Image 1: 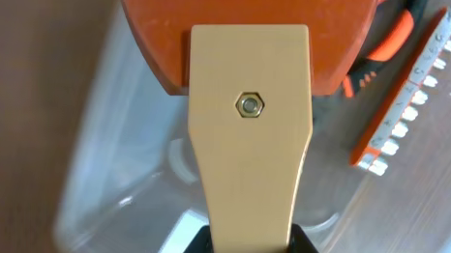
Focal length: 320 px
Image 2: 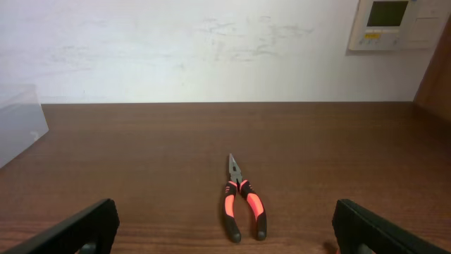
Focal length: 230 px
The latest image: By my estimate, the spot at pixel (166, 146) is 44.6 centimeters from the camera.
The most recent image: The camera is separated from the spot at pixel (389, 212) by 30.7 centimeters.
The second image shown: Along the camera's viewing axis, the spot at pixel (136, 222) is 29.2 centimeters out.
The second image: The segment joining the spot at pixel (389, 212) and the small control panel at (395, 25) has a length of 46.8 centimeters.
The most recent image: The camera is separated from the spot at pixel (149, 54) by 56.9 centimeters.
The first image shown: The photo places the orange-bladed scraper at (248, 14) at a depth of 7.9 centimeters.
